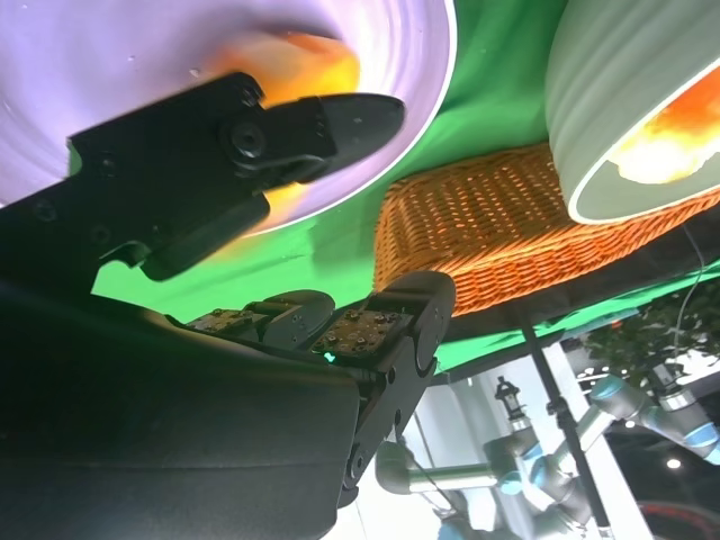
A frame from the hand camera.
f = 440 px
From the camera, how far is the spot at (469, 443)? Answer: around 61.7 in
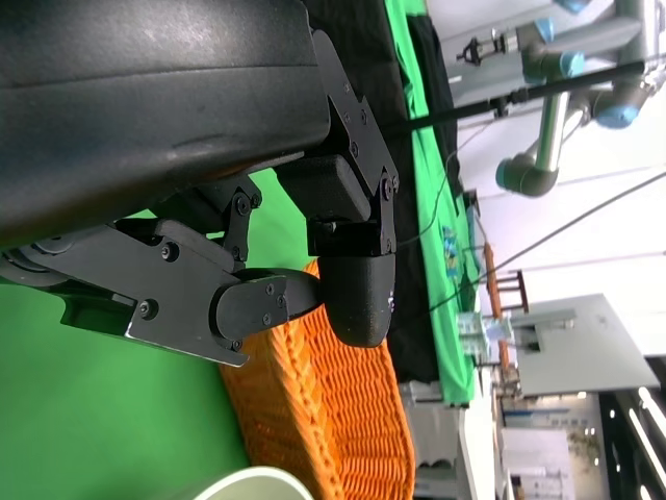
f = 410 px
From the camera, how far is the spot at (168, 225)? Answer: around 3.6 in
